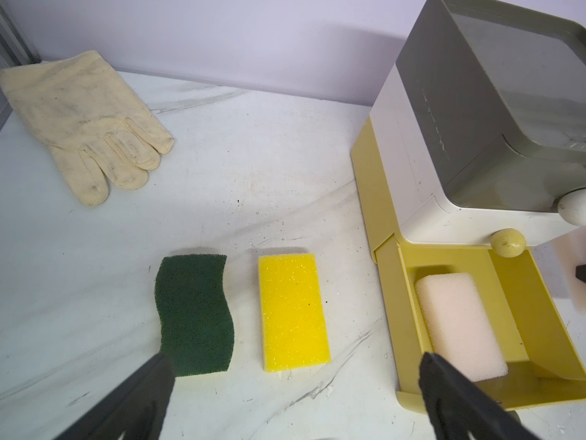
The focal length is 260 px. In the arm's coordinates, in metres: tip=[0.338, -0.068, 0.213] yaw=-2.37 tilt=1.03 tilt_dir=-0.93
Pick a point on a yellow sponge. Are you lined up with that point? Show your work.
Yellow sponge: at (294, 319)
Going straight down, the gripper lands at: (260, 382)
Gap right in the picture ≈ 0.030 m
Gap up in the picture ≈ 0.055 m
Picture right, in the arm's axes = (cos(yaw), sin(yaw)) = (cos(-2.37), sin(-2.37)) = (-0.717, -0.697)
Picture up, in the arm's axes = (-sin(yaw), cos(yaw)) = (0.697, -0.717)
Move = gap right * picture right + gap up * picture up = 0.030 * (-0.717, -0.697) + 0.055 * (0.697, -0.717) = (0.017, -0.060) m
Goal = tip + move = (0.338, -0.068) + (0.017, -0.060) = (0.355, -0.128) m
Distance to move = sqrt(0.017^2 + (-0.060)^2) = 0.062 m
Lined up (within 0.02 m)? 0.062 >= 0.02, so no
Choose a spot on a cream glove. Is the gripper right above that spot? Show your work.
Cream glove: at (77, 106)
Going straight down, the gripper lands at: (260, 382)
Gap right in the picture ≈ -0.277 m
Gap up in the picture ≈ 0.309 m
Picture right, in the arm's axes = (cos(yaw), sin(yaw)) = (cos(-2.37), sin(-2.37)) = (-0.717, -0.697)
Picture up, in the arm's axes = (-sin(yaw), cos(yaw)) = (0.697, -0.717)
Move = gap right * picture right + gap up * picture up = -0.277 * (-0.717, -0.697) + 0.309 * (0.697, -0.717) = (0.414, -0.028) m
Goal = tip + move = (0.338, -0.068) + (0.414, -0.028) = (0.752, -0.096) m
Distance to move = sqrt(0.414^2 + (-0.028)^2) = 0.415 m
Lined up (within 0.02 m)? 0.415 >= 0.02, so no
